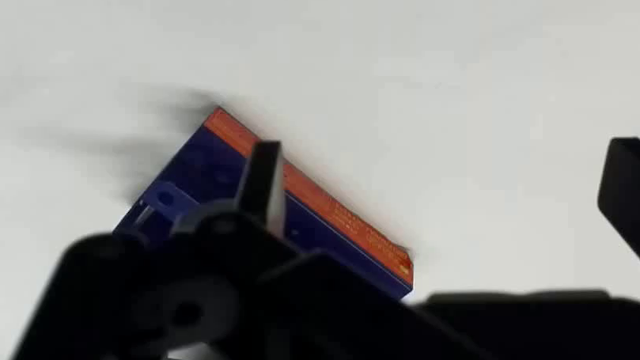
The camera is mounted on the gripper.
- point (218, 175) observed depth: 396 millimetres
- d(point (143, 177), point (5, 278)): 194 millimetres
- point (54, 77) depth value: 422 millimetres
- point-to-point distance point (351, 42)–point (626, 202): 252 millimetres
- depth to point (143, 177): 450 millimetres
